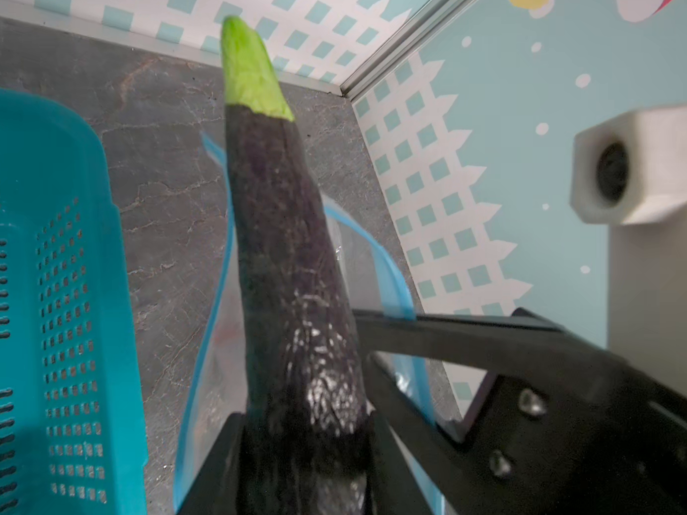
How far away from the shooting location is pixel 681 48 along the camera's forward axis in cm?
41.4

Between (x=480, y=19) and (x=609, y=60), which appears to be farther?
(x=480, y=19)

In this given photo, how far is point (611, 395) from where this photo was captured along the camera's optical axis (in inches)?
4.07

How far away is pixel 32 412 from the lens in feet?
0.676

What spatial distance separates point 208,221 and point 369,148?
42.1 cm

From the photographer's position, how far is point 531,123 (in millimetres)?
510

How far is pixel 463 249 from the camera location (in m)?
0.598

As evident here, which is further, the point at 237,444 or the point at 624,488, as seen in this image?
the point at 624,488

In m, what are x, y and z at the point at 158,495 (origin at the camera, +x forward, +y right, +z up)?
(0.251, -0.147, -0.175)

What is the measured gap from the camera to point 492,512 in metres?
0.113

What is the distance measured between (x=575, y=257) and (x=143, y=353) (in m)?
0.546

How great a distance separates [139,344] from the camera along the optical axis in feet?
0.875

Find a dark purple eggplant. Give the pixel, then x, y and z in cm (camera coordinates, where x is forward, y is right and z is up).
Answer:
[287,265], at (7.0, -1.2, -0.2)

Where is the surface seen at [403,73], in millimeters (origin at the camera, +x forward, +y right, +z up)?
(611, 105, 312)

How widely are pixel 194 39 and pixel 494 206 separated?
49.4cm

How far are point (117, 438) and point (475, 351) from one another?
174 millimetres

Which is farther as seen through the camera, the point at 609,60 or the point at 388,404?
the point at 609,60

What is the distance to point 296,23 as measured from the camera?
0.461 meters
